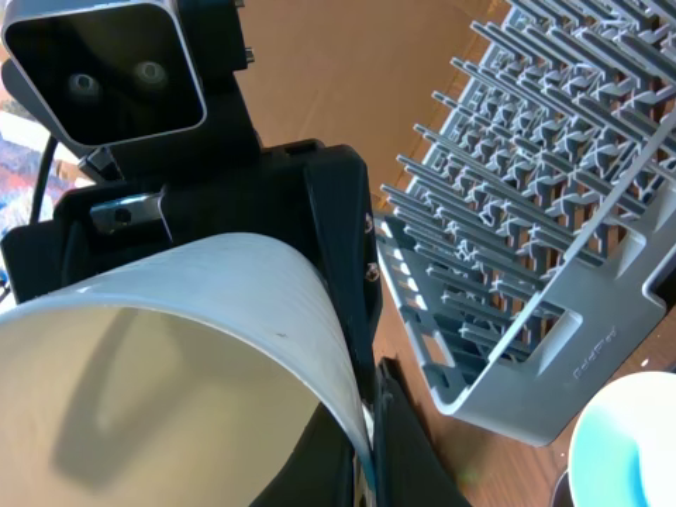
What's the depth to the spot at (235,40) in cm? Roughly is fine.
About 14 cm.
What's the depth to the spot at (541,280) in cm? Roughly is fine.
About 44 cm.
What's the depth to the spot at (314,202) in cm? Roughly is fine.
About 15 cm.
